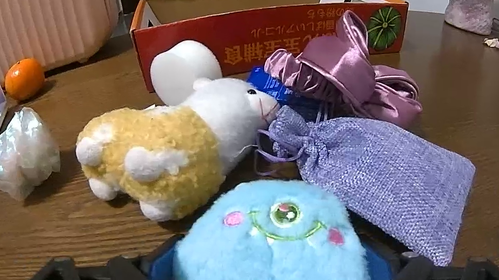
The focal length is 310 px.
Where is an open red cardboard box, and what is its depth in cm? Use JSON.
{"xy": [273, 25], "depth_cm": 29.8}
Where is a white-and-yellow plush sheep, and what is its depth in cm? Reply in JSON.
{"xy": [173, 143], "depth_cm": 14.6}
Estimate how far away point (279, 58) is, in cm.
20.1
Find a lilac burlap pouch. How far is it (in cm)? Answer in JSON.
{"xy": [381, 185], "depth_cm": 14.5}
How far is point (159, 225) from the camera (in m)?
0.176
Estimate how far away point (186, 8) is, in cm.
45.0
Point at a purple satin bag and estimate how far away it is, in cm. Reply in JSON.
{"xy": [339, 71], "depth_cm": 16.5}
